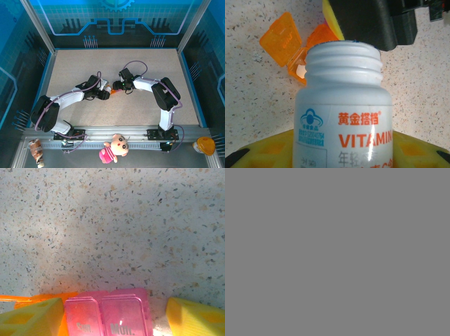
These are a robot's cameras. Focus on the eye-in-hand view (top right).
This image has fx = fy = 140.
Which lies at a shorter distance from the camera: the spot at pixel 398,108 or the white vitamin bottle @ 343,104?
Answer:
the white vitamin bottle @ 343,104
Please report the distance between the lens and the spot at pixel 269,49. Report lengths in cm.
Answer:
I'd say 9.5 cm.
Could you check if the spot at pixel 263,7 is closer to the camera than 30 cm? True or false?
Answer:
true
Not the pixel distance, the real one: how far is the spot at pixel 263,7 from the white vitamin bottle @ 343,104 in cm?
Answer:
I'd say 14.1 cm.
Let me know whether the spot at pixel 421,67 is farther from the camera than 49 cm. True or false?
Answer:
false
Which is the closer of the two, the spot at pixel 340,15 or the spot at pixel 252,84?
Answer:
The spot at pixel 340,15.
